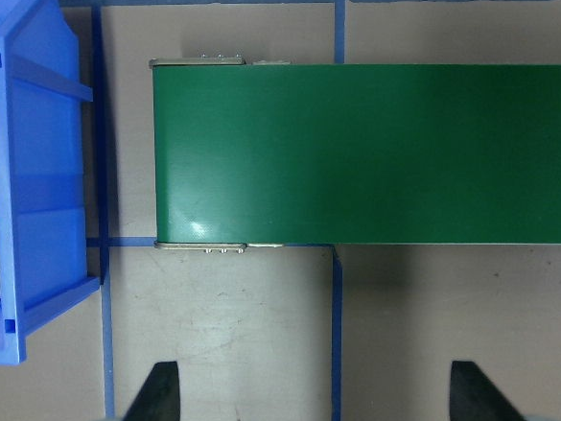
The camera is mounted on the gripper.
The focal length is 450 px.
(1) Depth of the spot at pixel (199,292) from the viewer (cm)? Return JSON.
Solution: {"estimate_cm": 47.5}
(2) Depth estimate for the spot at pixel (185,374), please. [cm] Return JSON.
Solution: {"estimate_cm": 48.3}
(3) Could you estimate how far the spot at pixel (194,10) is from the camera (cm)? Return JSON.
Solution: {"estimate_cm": 44.6}
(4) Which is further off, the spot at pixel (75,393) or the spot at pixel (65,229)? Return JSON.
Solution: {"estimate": "spot at pixel (75,393)"}
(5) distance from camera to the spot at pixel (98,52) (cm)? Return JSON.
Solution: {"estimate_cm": 45.4}
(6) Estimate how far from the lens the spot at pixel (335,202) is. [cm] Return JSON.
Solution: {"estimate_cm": 39.3}
